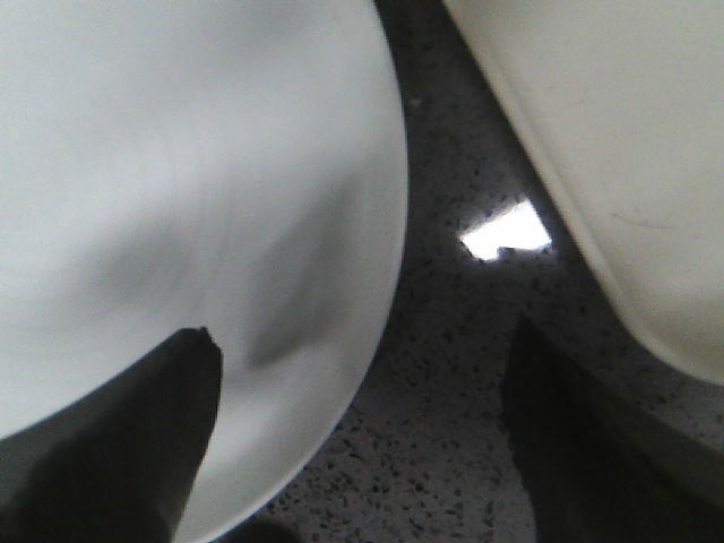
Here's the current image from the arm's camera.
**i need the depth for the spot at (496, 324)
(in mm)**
It's roughly 133 mm from the lens.

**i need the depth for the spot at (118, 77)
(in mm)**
It's roughly 131 mm from the lens.

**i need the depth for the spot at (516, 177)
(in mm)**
It's roughly 128 mm from the lens.

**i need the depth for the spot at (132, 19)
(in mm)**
It's roughly 129 mm from the lens.

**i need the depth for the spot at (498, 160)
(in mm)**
It's roughly 128 mm from the lens.

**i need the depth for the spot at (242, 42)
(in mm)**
It's roughly 129 mm from the lens.

